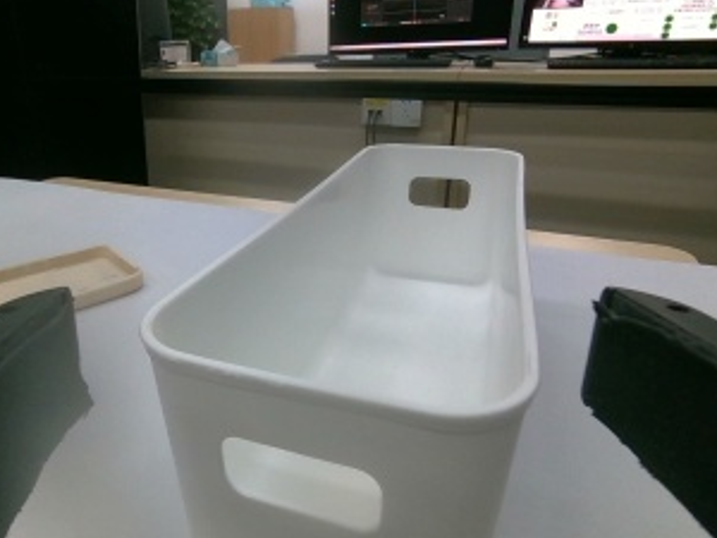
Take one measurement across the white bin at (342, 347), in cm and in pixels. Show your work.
Real size ~ 9.1 cm
Opposite edges: (149, 351), (536, 351)
Apparent size = 536 - 149 = 387 px
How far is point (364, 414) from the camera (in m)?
0.109
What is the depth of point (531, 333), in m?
0.125
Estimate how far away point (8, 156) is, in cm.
161.4
